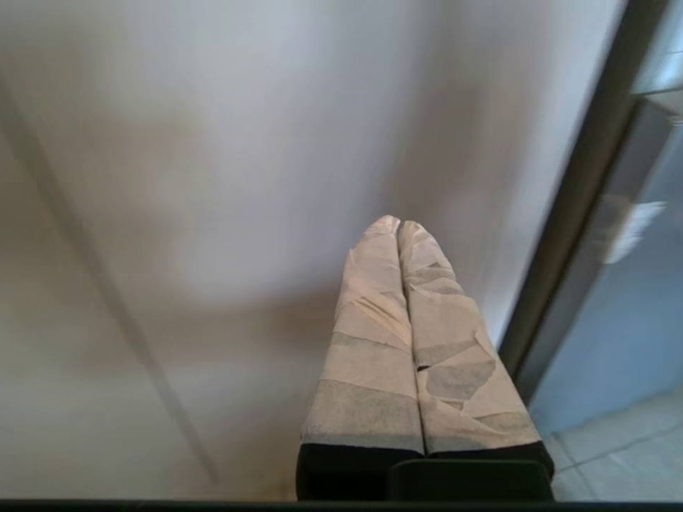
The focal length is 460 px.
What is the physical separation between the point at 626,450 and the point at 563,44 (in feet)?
2.94

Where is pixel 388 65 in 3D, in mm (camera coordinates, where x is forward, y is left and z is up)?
(403, -41, 166)

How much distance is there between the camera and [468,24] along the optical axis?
1.276 ft

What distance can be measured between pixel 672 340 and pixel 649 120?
55.5 cm

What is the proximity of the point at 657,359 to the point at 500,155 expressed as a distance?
2.028 ft

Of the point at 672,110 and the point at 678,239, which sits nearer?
the point at 672,110

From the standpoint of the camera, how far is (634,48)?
40.4 centimetres

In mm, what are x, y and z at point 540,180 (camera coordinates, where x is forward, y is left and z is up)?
(520, -226, 85)

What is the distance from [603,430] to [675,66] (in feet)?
2.71

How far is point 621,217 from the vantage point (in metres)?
0.47

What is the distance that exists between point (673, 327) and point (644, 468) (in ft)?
1.22

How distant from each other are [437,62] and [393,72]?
0.04 m

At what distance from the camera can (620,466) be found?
0.93 meters

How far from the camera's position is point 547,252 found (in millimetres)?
580

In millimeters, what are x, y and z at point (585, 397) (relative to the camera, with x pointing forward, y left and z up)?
(855, -461, -268)

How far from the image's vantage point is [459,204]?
1.730 ft

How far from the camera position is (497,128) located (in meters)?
0.46

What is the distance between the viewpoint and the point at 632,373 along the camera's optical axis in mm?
845

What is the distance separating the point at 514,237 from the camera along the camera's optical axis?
0.58 metres

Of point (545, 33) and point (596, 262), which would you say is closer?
point (545, 33)
